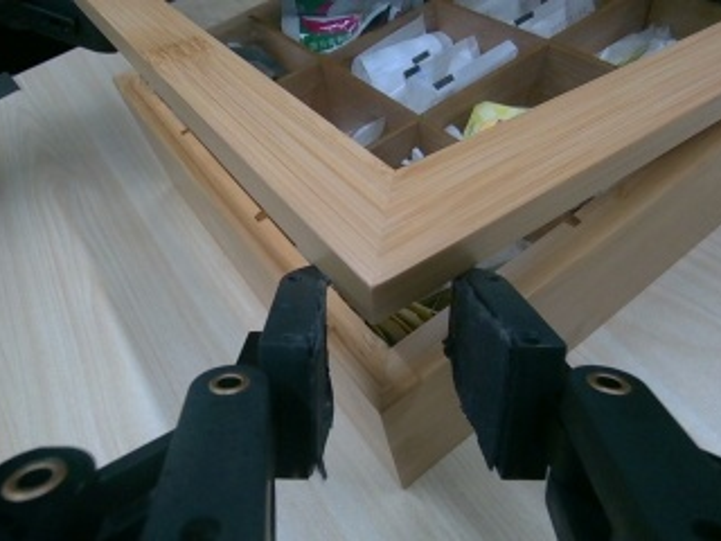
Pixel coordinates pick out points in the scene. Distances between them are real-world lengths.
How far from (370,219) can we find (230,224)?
96 millimetres

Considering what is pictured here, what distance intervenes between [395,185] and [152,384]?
172 millimetres

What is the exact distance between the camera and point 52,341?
0.793ft

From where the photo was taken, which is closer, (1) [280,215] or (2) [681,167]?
(1) [280,215]

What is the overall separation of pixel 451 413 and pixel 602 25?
181mm

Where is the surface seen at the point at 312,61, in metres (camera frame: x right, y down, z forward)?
(-0.023, -0.096, 0.225)

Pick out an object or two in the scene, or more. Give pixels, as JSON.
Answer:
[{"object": "glass-paned lid", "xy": [399, 213]}]

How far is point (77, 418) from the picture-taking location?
0.699ft

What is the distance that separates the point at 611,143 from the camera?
10.6 centimetres

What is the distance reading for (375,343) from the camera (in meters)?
0.129

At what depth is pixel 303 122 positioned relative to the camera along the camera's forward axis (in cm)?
12.1

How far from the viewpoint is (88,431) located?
0.683ft

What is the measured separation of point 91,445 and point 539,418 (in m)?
0.199

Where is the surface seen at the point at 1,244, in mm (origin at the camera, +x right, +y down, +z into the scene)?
(-223, -16, 295)

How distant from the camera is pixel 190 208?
286mm

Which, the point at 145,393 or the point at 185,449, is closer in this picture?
the point at 185,449

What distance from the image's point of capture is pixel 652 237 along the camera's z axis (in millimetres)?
170

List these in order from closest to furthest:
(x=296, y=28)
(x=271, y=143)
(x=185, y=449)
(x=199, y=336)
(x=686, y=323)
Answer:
(x=185, y=449) → (x=271, y=143) → (x=686, y=323) → (x=199, y=336) → (x=296, y=28)
